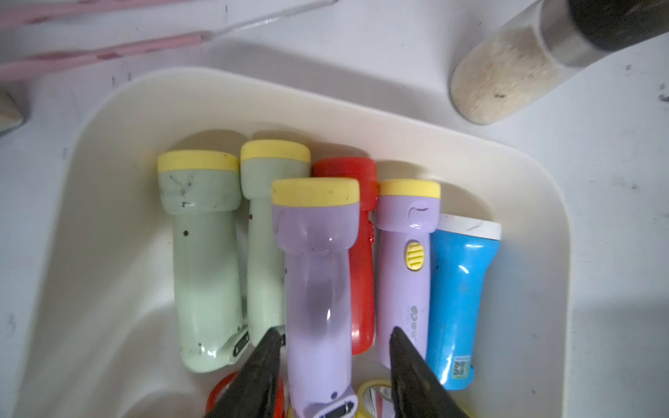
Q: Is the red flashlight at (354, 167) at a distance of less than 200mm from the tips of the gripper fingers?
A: Yes.
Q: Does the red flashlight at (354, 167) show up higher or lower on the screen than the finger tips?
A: Higher.
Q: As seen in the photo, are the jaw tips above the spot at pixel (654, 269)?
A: No.
